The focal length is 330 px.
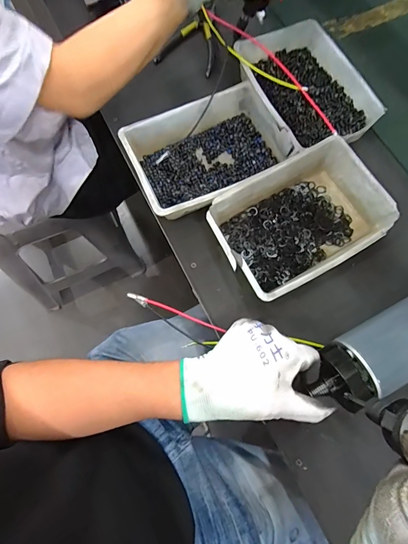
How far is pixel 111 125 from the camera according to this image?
20.48 inches

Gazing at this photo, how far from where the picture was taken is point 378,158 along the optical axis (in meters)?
0.49

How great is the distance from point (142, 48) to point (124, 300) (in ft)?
3.11

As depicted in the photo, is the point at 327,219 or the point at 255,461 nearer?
the point at 327,219

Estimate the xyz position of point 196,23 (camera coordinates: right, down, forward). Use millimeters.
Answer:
(-13, -417, 561)

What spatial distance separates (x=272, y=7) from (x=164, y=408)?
81.5 cm

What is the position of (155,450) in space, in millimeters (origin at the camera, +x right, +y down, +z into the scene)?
(-64, 234, 438)

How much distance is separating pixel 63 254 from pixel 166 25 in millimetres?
1068

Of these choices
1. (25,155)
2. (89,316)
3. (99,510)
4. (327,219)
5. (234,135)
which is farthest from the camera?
(89,316)

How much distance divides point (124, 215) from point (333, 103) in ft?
3.17

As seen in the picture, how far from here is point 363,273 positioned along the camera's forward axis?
0.43 metres

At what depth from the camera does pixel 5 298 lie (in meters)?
1.56

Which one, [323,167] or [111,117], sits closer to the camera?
[323,167]

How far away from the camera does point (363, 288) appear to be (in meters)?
0.42

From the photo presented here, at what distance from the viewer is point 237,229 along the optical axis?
44.5cm

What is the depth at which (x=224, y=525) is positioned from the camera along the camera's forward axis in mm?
467

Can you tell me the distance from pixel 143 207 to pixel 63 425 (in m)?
0.94

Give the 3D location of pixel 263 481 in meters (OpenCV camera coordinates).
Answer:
(0.097, 0.342, 0.545)

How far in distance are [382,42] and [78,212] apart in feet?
2.19

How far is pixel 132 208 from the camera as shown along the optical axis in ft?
3.91

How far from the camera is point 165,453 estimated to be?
1.451 ft

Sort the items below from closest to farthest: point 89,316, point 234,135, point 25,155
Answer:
point 234,135
point 25,155
point 89,316

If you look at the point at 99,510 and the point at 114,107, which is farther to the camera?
the point at 114,107
